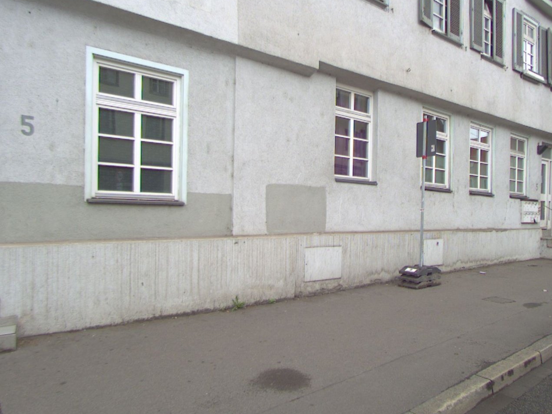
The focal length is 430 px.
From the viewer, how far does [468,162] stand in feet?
32.3

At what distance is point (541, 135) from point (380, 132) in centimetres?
720

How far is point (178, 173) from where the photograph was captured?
574 cm

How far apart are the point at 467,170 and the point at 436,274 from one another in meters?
3.35

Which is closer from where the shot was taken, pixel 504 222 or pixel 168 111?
pixel 168 111

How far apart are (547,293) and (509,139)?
17.5 feet

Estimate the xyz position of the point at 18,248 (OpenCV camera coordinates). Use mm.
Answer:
(-2576, 402, 4467)

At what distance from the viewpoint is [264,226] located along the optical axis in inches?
251

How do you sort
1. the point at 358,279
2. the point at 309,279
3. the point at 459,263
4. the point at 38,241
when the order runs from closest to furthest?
the point at 38,241 < the point at 309,279 < the point at 358,279 < the point at 459,263

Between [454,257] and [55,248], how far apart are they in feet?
25.8

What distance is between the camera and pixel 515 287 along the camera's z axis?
7458 mm

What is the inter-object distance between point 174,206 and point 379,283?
4.03 metres

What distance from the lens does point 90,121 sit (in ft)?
16.5

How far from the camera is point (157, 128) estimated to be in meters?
5.60

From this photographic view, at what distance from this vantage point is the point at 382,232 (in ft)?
25.7

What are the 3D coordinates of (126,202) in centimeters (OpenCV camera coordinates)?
(-177, -5, 526)

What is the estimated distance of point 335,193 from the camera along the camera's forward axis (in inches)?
286

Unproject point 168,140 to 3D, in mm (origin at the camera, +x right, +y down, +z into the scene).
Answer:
(-1381, -816, 5671)

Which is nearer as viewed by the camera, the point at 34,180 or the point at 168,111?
the point at 34,180

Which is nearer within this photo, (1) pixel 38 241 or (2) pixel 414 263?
(1) pixel 38 241

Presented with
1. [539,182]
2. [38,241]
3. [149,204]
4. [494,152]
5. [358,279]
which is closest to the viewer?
[38,241]

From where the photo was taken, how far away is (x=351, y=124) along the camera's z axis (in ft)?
25.3

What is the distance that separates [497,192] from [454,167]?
190 centimetres
